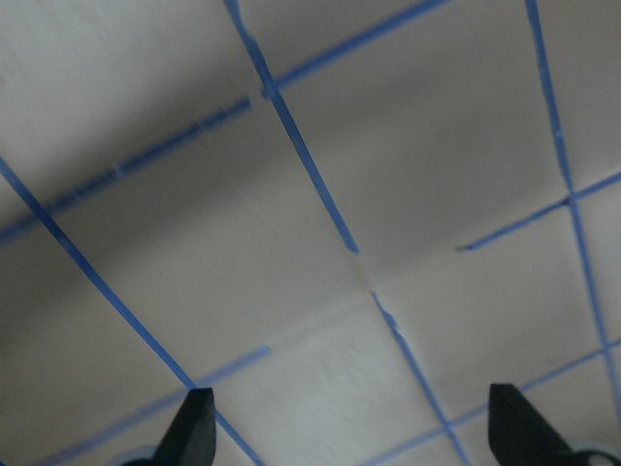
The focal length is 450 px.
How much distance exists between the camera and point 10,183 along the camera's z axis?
1.297 feet

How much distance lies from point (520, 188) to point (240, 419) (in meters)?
0.42

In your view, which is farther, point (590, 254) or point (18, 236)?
point (590, 254)

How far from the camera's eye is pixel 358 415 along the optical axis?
58.1 centimetres

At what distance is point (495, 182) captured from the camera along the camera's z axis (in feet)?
1.54

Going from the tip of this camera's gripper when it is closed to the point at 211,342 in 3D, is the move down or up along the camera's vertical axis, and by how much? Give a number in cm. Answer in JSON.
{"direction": "down", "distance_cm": 6.2}

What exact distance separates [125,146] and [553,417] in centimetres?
66.1

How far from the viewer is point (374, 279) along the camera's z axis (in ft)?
1.63

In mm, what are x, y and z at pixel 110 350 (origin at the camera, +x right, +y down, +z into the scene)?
(-218, 125, 483)

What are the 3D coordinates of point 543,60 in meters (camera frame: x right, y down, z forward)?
(0.217, -0.164, 0.423)

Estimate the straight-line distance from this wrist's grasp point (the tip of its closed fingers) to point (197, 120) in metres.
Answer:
0.31

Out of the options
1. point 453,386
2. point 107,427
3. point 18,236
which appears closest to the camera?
point 18,236

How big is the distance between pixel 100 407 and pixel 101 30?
39.8 centimetres

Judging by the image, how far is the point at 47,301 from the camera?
0.45 meters

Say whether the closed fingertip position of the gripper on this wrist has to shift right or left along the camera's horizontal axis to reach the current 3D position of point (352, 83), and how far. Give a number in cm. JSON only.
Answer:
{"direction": "right", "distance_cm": 2.3}

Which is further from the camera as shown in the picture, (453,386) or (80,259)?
(453,386)

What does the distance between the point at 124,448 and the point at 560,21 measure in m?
0.65

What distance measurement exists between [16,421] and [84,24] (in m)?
0.43

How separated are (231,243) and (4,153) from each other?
210 millimetres

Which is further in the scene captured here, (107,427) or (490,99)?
(107,427)

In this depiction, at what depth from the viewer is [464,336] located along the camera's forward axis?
0.55 meters

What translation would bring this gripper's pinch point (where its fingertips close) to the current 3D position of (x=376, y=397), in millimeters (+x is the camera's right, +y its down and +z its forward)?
(69, 150, 413)

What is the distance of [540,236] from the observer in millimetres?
508

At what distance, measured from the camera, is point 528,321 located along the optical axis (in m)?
0.56

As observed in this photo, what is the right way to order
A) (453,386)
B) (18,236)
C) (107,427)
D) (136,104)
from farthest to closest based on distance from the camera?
(453,386), (107,427), (18,236), (136,104)

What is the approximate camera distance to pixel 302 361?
531 mm

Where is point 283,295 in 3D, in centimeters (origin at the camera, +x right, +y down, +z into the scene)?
(-3.2, 6.6, 48.9)
